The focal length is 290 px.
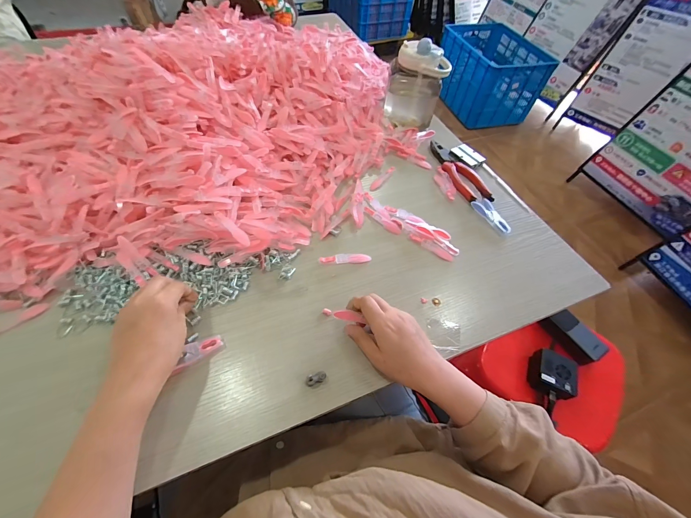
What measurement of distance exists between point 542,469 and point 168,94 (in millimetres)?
720

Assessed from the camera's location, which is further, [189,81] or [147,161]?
[189,81]

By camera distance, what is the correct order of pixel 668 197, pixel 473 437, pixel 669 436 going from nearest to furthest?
pixel 473 437, pixel 669 436, pixel 668 197

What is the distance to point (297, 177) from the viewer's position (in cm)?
53.2

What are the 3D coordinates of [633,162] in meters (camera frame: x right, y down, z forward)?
(1.649, -0.554, 1.682)

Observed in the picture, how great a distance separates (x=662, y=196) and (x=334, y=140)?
2055mm

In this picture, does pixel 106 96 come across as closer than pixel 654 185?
Yes

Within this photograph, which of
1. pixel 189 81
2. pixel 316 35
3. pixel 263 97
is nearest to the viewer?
pixel 189 81

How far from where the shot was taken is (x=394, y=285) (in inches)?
17.36

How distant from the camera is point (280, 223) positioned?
0.46m

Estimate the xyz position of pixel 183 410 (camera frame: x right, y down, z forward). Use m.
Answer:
(-0.181, 0.169, 0.328)

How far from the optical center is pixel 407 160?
605 millimetres

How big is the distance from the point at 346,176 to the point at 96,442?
48.9 cm

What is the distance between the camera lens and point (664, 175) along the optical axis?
161.2cm

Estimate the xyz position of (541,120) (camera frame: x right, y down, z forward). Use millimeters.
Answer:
(1544, -1089, 2315)

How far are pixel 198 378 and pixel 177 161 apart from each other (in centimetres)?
32.3

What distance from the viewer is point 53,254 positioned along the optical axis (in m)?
0.39

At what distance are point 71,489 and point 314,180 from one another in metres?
0.46

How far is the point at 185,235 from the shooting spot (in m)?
0.42

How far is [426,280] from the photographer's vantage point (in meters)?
0.44

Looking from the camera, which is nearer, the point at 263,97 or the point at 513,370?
the point at 263,97

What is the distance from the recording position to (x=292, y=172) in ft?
1.74

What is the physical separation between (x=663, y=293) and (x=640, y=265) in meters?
0.15
